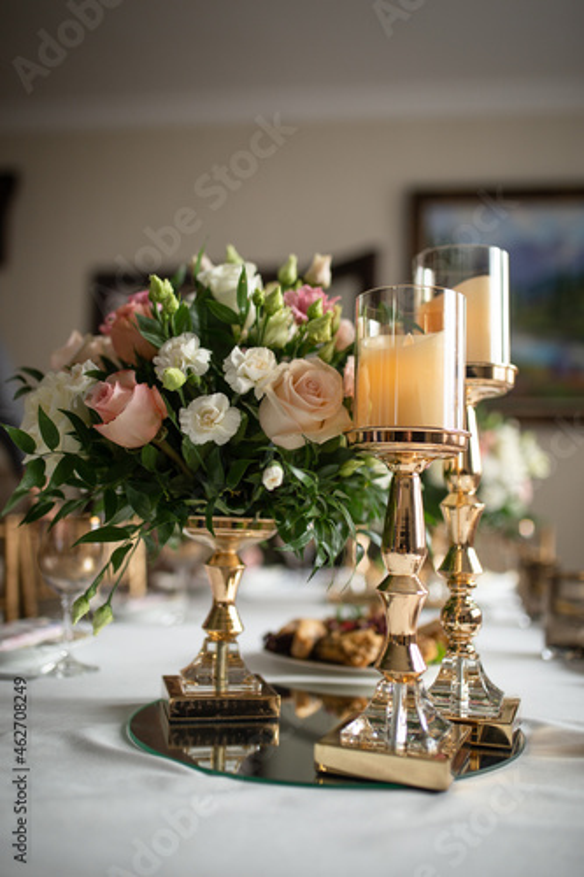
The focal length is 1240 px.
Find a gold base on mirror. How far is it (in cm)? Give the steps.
Position in the image: (221, 627)
Edges: (216, 720), (230, 518)
Size in the image = √((230 − 216)² + (720 − 518)²) = 202 px
Actual size ≈ 18.3 cm
Depth = focal length × actual size / size in the image = 1240 × 18.3 / 202 = 112.3 cm
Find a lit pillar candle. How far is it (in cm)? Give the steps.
Position in the image: (404, 383)
Edges: (360, 348), (453, 423)
Size in the image = √((453 − 360)² + (423 − 348)²) = 119 px
Actual size ≈ 9.4 cm
Depth = focal length × actual size / size in the image = 1240 × 9.4 / 119 = 97.9 cm
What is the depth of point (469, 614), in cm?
112.7
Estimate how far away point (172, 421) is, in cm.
105.8
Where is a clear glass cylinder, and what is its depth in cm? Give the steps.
Position in the image: (409, 358)
Edges: (409, 427), (411, 286)
Size in the image = √((411 − 409)² + (427 − 286)²) = 141 px
Actual size ≈ 11.1 cm
Depth = focal length × actual size / size in the image = 1240 × 11.1 / 141 = 97.6 cm
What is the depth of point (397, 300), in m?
0.980
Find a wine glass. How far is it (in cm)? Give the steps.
Position in the image: (69, 577)
Edges: (67, 676), (71, 516)
Size in the image = √((71 − 67)² + (676 − 516)²) = 160 px
Actual size ≈ 17.4 cm
Depth = focal length × actual size / size in the image = 1240 × 17.4 / 160 = 134.8 cm
